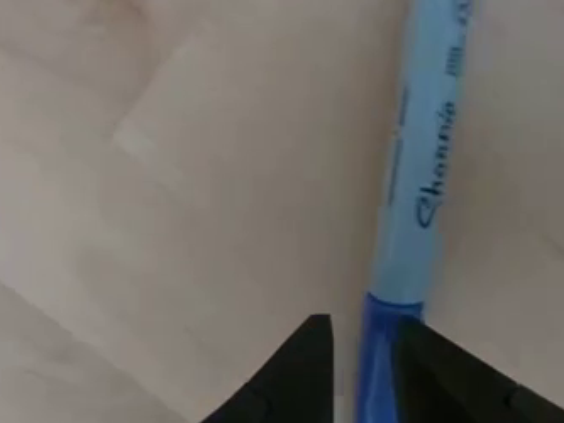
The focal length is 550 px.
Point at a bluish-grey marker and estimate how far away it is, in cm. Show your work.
Position in the image: (414, 214)
Edge pixels: (384, 206), (437, 214)
Apparent size = sqrt((437 - 384)^2 + (214 - 206)^2) = 54 px
True size ≈ 1.1 cm
Distance from the camera = focal length * true size / apparent size = 550 * 1.1 / 54 = 11.2 cm
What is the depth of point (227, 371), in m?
0.136
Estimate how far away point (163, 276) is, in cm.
12.9
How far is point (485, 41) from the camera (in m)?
0.105
